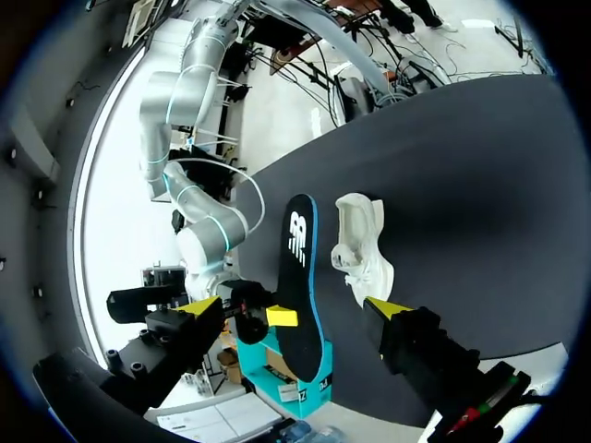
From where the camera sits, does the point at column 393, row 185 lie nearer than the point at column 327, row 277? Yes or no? Yes
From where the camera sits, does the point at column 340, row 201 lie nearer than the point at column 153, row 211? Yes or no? Yes
